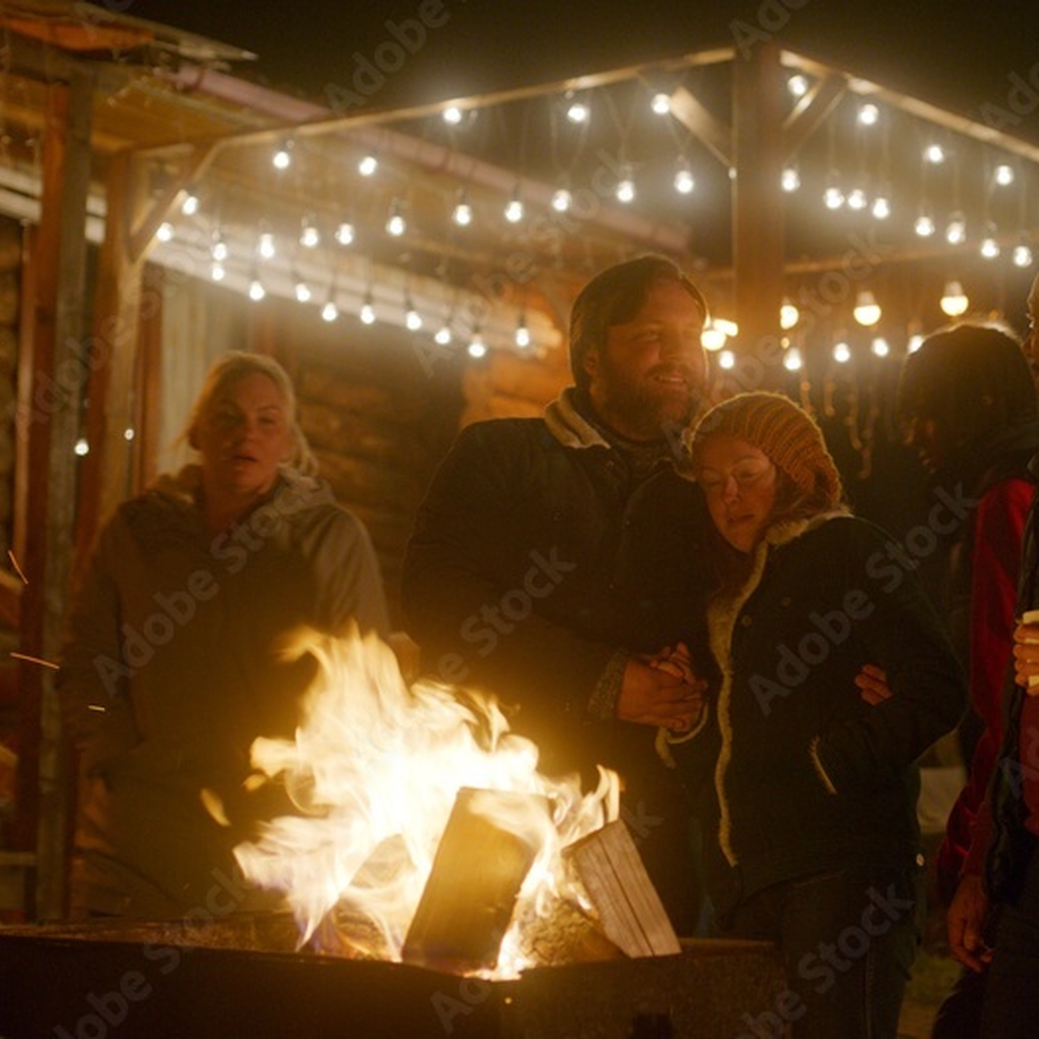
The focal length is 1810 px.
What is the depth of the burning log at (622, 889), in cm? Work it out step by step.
Endpoints: (592, 831), (652, 957)
Real size ≈ 27.1 cm
Size in pixels = √((652 − 592)² + (957 − 831)²) = 140 px
Distance from the camera = focal length × real size / size in pixels = 1810 × 27.1 / 140 = 350.4 cm
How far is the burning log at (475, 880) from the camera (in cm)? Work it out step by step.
Endpoints: (508, 792), (443, 972)
Real size ≈ 36.3 cm
Size in pixels = √((508 − 443)² + (972 − 792)²) = 191 px
Distance from the camera = focal length × real size / size in pixels = 1810 × 36.3 / 191 = 344.0 cm
